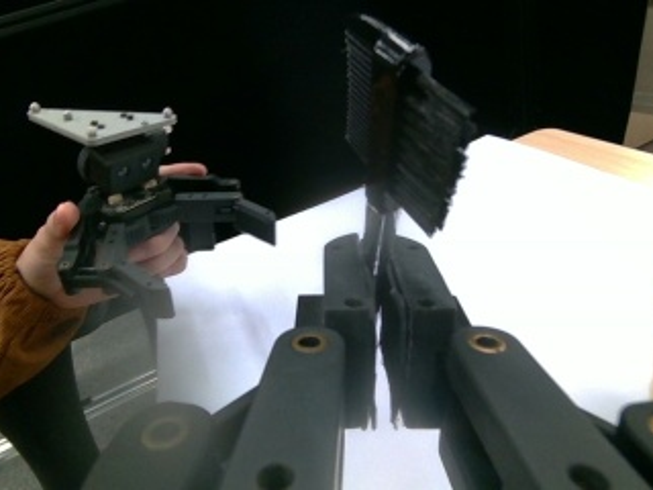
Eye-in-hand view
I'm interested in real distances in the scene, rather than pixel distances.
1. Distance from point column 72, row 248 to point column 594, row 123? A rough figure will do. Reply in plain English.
The estimated distance from point column 72, row 248 to point column 594, row 123 is 138 cm.
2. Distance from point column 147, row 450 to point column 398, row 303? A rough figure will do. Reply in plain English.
The estimated distance from point column 147, row 450 to point column 398, row 303 is 5 cm.
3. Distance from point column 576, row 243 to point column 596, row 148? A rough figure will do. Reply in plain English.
The estimated distance from point column 576, row 243 to point column 596, row 148 is 25 cm.
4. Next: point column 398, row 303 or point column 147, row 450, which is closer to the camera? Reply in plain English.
Between point column 398, row 303 and point column 147, row 450, the lens is nearest to point column 147, row 450.
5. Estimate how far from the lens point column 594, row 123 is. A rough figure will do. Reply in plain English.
The range from the camera to point column 594, row 123 is 124 cm.
